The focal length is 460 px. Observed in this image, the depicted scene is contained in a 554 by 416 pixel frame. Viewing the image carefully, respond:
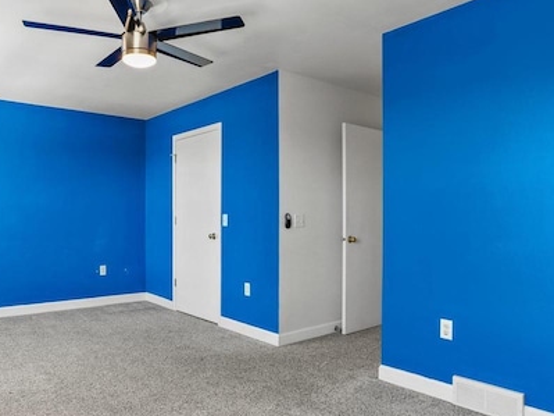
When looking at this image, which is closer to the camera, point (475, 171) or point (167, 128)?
point (475, 171)

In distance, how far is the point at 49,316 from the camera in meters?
4.76

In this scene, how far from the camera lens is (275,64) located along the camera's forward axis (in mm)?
3894

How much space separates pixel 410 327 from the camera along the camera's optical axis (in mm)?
3118

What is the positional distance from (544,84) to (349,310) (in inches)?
98.0

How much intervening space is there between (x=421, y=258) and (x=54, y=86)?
3.64m

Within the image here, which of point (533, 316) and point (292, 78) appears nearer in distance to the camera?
point (533, 316)

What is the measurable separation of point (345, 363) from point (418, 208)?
51.4 inches

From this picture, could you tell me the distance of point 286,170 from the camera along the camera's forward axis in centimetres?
408

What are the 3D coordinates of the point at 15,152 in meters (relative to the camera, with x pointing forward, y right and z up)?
(4.82, -2.89, 0.62)

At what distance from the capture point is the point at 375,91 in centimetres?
477

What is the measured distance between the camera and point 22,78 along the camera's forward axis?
4.01m

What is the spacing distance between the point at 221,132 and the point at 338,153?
3.85 ft

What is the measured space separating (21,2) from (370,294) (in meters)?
3.72

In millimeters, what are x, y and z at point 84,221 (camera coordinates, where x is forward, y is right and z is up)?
(5335, -2329, -166)

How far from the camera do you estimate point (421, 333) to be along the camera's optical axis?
3053 millimetres

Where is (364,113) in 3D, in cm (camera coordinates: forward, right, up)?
(483, 86, 95)

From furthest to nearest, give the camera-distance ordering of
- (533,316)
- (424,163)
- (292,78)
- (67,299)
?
(67,299) > (292,78) > (424,163) > (533,316)

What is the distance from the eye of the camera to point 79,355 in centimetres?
349

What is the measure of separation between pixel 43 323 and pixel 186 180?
2.13 meters

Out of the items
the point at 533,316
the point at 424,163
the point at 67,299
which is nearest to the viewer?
the point at 533,316

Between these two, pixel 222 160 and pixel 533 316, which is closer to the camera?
pixel 533 316

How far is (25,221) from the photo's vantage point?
490 cm
